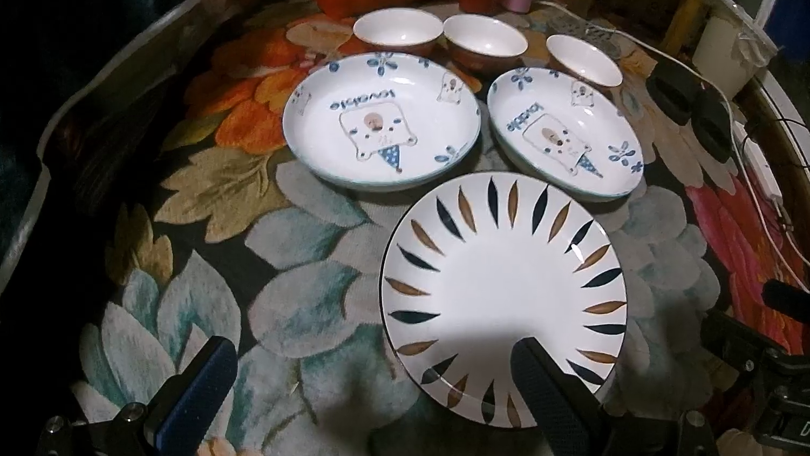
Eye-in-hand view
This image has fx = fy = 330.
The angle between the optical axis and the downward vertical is 30 deg.
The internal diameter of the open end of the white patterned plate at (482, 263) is 18.7 cm.
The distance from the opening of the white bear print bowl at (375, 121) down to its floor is 3.0 cm.
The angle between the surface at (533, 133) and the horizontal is 2 deg.
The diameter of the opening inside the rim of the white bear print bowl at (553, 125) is 17.6 cm.
